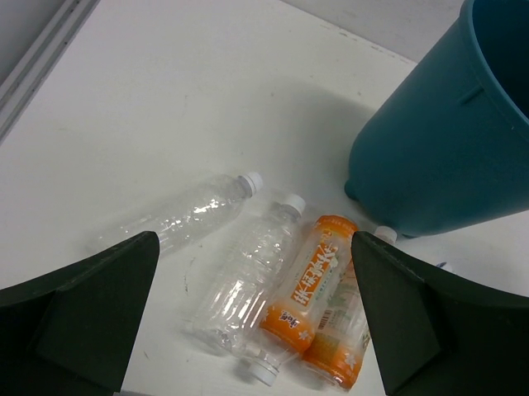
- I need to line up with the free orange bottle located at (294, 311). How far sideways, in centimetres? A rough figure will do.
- Close to 4 centimetres right.
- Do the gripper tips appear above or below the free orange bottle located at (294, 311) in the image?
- The gripper tips appear above the free orange bottle located at (294, 311) in the image.
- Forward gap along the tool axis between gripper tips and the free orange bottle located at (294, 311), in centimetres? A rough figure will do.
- Around 5 centimetres forward.
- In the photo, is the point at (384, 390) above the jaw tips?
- No.
